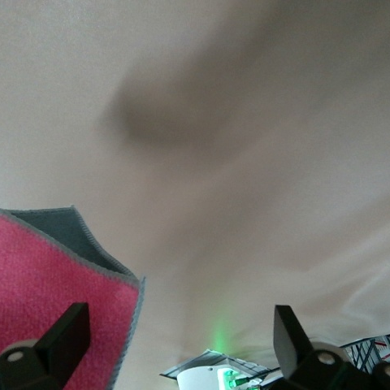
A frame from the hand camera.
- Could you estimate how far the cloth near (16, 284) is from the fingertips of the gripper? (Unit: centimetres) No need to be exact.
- 9 cm.
